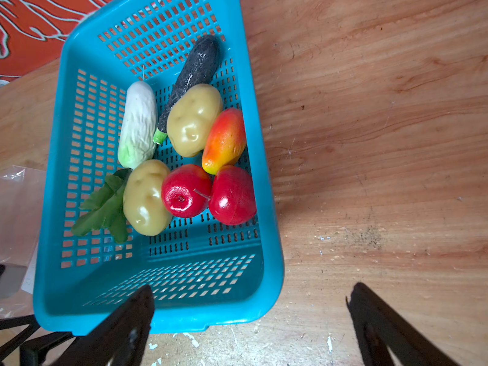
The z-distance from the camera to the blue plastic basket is 21.7 cm.
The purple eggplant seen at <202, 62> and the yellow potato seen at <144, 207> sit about 20.0 cm from each other.
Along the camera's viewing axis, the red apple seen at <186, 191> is 22.9 cm out.
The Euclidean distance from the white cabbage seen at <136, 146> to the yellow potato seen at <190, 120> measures 9.8 cm.
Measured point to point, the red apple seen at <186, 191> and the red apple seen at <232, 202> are 5.9 cm apart.
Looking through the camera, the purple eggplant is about 28.7 cm away.
